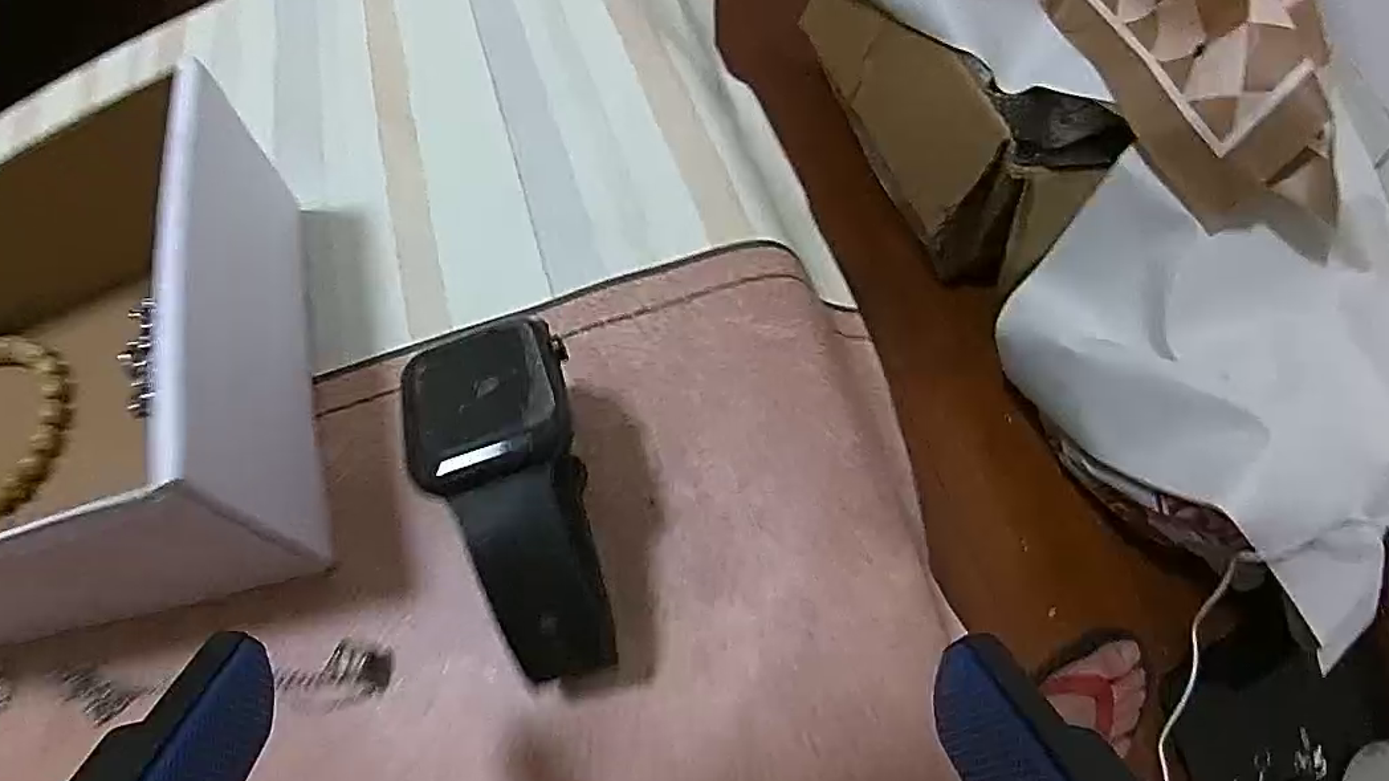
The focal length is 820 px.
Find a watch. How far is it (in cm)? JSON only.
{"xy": [506, 474], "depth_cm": 14.3}
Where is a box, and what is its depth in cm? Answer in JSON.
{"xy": [231, 357], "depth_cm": 15.7}
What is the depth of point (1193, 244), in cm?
43.8
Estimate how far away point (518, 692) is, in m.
0.169
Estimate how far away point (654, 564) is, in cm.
17.7
